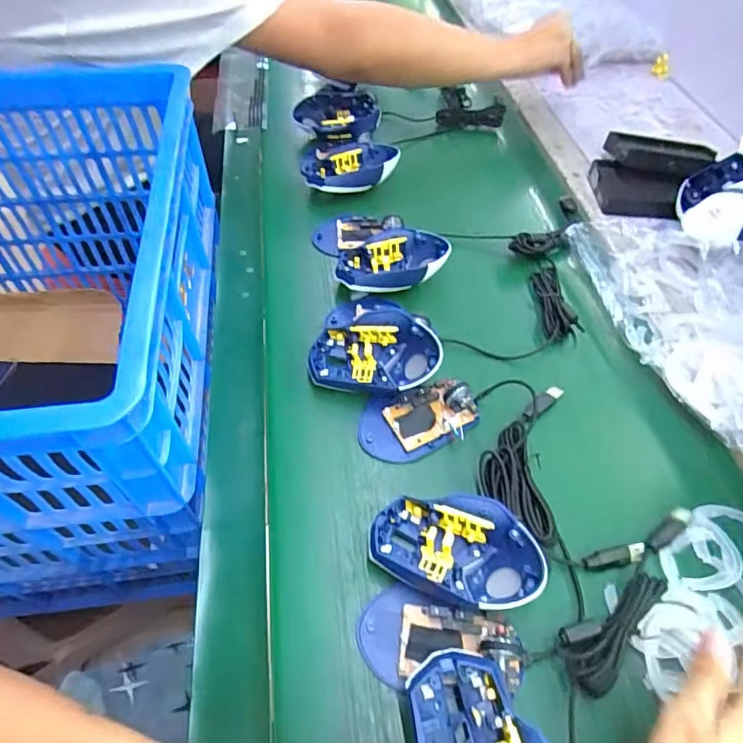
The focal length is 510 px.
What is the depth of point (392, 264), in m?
0.535
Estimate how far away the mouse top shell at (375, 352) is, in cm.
47.2
